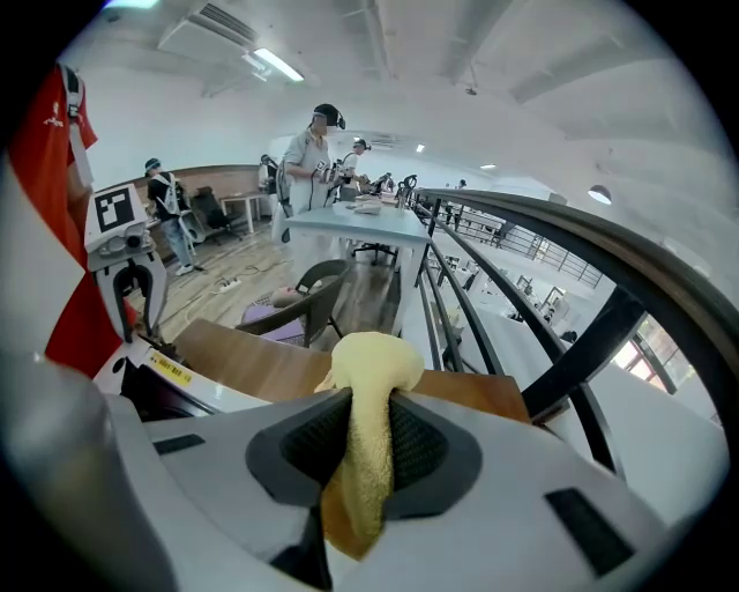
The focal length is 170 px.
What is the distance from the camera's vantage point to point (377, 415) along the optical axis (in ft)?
0.30

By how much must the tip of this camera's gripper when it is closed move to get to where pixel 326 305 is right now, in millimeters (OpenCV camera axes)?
(-144, -37, 501)

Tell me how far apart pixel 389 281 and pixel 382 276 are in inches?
4.61

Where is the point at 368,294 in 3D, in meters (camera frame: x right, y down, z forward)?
(0.005, -0.071, 1.735)

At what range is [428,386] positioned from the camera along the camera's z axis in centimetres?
22.3

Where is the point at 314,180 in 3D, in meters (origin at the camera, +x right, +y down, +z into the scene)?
(-0.401, -0.899, 1.110)

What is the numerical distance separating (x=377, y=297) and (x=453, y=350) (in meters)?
1.10

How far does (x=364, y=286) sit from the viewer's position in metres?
1.84

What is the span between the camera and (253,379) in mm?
196

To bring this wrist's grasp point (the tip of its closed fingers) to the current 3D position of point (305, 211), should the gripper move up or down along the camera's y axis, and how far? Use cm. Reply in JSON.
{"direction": "up", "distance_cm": 76.2}

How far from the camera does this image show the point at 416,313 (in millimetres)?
1305

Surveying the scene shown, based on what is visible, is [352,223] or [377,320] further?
[377,320]

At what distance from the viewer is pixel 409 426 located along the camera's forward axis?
76mm

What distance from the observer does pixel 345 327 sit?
52.54 inches

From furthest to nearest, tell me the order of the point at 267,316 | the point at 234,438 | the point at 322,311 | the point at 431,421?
the point at 322,311 > the point at 267,316 > the point at 431,421 > the point at 234,438

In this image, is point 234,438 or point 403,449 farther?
point 403,449

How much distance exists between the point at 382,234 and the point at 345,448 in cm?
86.7

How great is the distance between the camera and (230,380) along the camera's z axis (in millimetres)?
187

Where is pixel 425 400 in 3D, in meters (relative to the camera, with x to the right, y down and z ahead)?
(0.032, 0.055, 0.086)

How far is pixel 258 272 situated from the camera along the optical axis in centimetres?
183.0

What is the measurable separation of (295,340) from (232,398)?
556 mm

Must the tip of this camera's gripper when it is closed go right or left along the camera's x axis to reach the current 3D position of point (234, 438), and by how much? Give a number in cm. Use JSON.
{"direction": "left", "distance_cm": 3.9}

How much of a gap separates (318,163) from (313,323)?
1.16 meters

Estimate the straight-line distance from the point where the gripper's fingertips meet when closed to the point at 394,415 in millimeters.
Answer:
31

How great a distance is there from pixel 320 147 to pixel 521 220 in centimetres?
136.9

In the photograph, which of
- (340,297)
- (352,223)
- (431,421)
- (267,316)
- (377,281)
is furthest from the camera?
(377,281)
